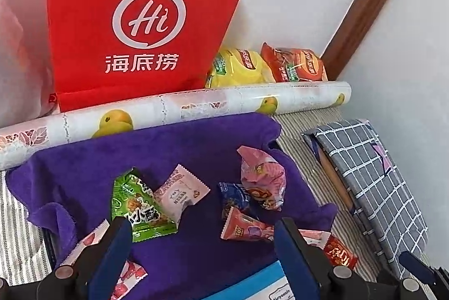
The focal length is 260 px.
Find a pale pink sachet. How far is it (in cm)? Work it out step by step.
Pixel: (180, 193)
Edge pixels: (165, 182), (191, 205)
Size in the image = sqrt((191 - 165)**2 + (205 - 182)**2) = 35 px
Real size ~ 4.1 cm
Depth = focal length * real size / size in the image = 260 * 4.1 / 35 = 30.5 cm
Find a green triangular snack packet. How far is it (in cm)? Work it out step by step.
Pixel: (141, 207)
Edge pixels: (113, 182), (156, 237)
Size in the image = sqrt((156 - 113)**2 + (237 - 182)**2) = 70 px
Real size ~ 7.3 cm
Depth = focal length * real size / size in the image = 260 * 7.3 / 70 = 27.1 cm
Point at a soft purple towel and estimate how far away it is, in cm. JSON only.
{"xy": [165, 240], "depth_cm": 27.3}
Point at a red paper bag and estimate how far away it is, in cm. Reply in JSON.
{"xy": [141, 11], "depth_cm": 24.0}
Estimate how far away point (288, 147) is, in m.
0.435
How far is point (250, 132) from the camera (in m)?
0.379
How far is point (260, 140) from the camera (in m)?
0.374
